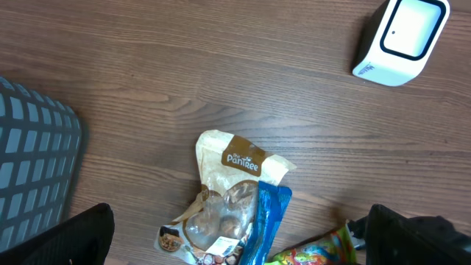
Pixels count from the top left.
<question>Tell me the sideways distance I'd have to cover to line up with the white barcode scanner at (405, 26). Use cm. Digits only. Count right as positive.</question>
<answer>25.2</answer>
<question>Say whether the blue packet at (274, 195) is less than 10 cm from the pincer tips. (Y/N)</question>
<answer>N</answer>
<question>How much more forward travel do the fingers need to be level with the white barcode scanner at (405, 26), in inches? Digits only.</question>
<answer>12.5</answer>
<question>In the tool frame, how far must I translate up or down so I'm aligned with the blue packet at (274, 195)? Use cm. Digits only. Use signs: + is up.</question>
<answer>-18.2</answer>
